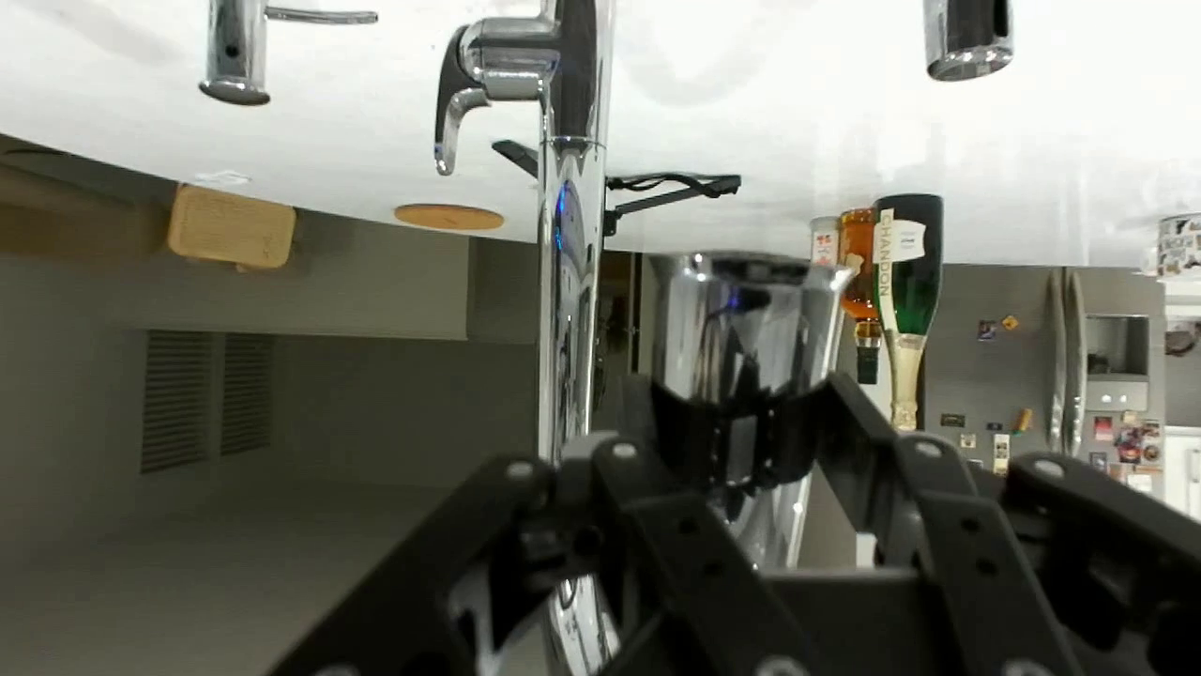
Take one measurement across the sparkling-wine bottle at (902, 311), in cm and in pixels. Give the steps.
Actual size ≈ 7.8 cm
Opposite edges: (879, 311), (935, 313)
Size in pixels = √((935 - 879)² + (313 - 311)²) = 56 px
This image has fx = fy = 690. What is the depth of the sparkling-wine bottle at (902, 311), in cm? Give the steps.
Depth = focal length × actual size / size in pixels = 690 × 7.8 / 56 = 96.1 cm
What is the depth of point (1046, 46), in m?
0.50
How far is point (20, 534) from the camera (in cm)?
474.2
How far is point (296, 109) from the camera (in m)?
0.70
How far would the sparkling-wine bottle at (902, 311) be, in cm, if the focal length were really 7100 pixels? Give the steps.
Depth = focal length × actual size / size in pixels = 7100 × 7.8 / 56 = 988.9 cm
